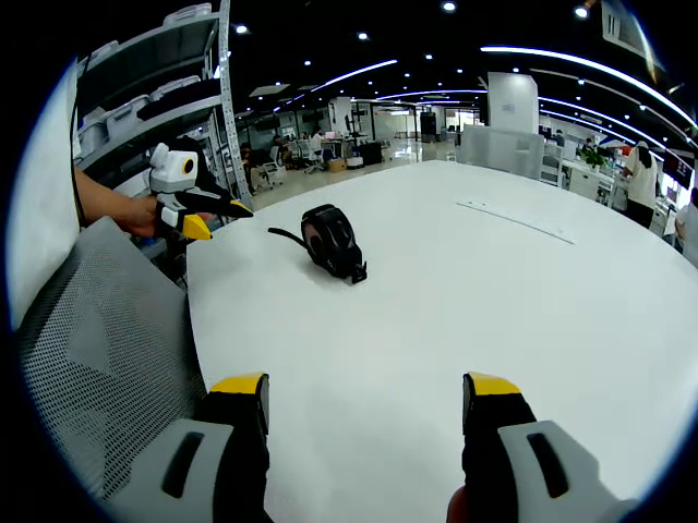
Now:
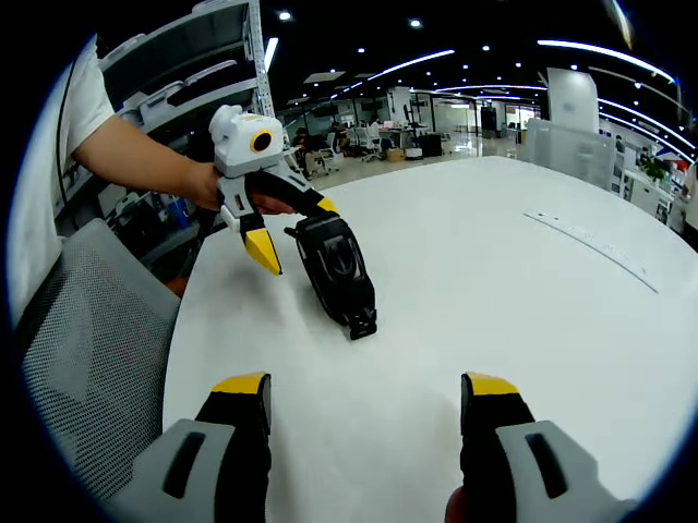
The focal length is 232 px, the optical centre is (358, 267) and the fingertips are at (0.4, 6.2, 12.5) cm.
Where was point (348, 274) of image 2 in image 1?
[346, 242]
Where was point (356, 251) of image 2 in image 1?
[349, 228]
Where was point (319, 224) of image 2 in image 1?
[324, 211]
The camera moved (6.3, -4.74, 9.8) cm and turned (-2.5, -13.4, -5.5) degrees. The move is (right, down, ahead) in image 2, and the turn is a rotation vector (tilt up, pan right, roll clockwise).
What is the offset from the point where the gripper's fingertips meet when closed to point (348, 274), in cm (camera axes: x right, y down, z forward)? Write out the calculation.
Match in image 1: (346, 242)
Lens distortion: small
Corrected for the turn = (346, 242) rotated by (2.5, 13.4, 5.5) degrees = (404, 233)
Disparity in x = 404 - 348 = 56 px
Pixels from centre = 404 - 358 = 46 px
Depth = (focal length × move right - pixels from centre × move ahead) / disparity = (232 × 6.3 - 46 × 9.8) / 56 = (1461.6 - 450.8) / 56 = 1010.8 / 56 = 18.1 cm
Right of the camera = (x - centre x) × depth / focal length = (348 - 358) × 18.1 / 232 = -0.8 cm
Down from the camera = (y - centre y) × depth / focal length = (274 - 267) × 18.1 / 232 = 0.5 cm
Offset = (right, down, depth) - fingertips = (-0.8, 0.5, 18.1) - (0.4, 6.2, 12.5) = (-1.2, -5.7, 5.6) cm
Between the fingers? no
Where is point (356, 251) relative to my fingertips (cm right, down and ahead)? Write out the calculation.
Match in image 1: (349, 228)
Lens distortion: small
Corrected for the turn = (349, 228) rotated by (2.5, 13.4, 5.5) degrees = (408, 219)
Disparity in x = 408 - 356 = 52 px
Pixels from centre = 408 - 358 = 50 px
Depth = (focal length × move right - pixels from centre × move ahead) / disparity = (232 × 6.3 - 50 × 9.8) / 52 = (1461.6 - 490) / 52 = 971.6 / 52 = 18.7 cm
Right of the camera = (x - centre x) × depth / focal length = (356 - 358) × 18.7 / 232 = -0.2 cm
Down from the camera = (y - centre y) × depth / focal length = (251 - 267) × 18.7 / 232 = -1.3 cm
Offset = (right, down, depth) - fingertips = (-0.2, -1.3, 18.7) - (0.4, 6.2, 12.5) = (-0.6, -7.5, 6.2) cm
Between the fingers? no
